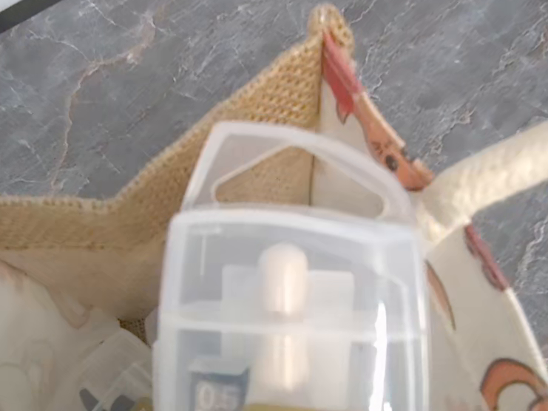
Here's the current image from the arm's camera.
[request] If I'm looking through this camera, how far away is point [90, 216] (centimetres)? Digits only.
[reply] 12.4
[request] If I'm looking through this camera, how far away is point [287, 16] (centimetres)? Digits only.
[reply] 32.1
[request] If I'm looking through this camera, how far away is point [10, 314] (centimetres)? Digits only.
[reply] 15.8
